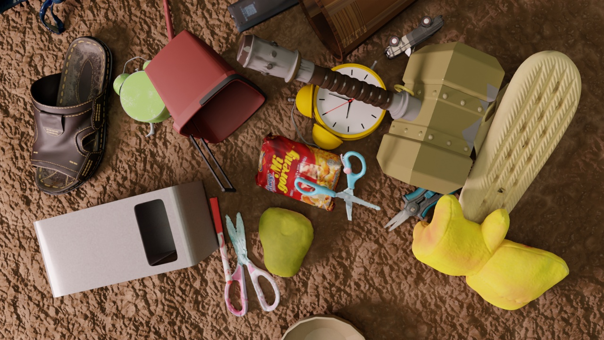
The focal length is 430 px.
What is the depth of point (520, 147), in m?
0.577
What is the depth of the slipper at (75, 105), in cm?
69.6
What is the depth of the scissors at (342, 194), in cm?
62.0
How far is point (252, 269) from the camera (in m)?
0.696
